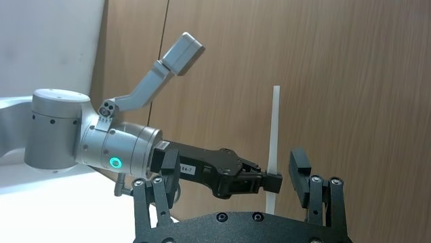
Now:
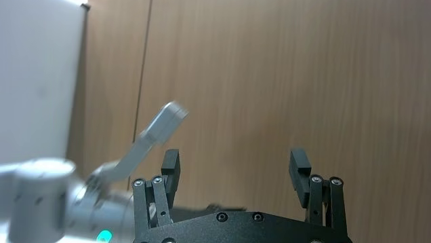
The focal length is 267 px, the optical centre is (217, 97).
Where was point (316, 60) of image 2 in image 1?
[337, 37]
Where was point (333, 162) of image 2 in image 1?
[347, 140]
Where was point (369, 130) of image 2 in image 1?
[388, 109]
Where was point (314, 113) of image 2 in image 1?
[332, 91]
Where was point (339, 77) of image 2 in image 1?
[361, 55]
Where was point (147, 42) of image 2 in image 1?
[167, 17]
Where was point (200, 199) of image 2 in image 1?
hidden
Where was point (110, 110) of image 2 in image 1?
[127, 83]
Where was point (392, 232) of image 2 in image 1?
[403, 210]
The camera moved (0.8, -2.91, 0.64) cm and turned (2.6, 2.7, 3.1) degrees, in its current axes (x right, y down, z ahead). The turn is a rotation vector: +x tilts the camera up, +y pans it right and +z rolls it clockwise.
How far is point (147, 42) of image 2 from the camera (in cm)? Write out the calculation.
Same point in image 1: (167, 17)
Lens distortion: small
Corrected for the turn = (167, 17) rotated by (-2.6, -2.7, -3.1) degrees = (151, 32)
Disparity in y = 32 - 42 = -10 px
Pixels from centre = 32 - 97 = -65 px
Depth = (focal length * move down - pixels from centre * move ahead) / disparity = (267 * (-2.91) - (-65) * 0.64) / (-10) = (-776.97 - (-41.6)) / (-10) = -735.37 / (-10) = 73.5 cm
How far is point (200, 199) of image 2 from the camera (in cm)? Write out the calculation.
Same point in image 1: hidden, so can't triangulate
Depth by eye ≈ 60.2 cm
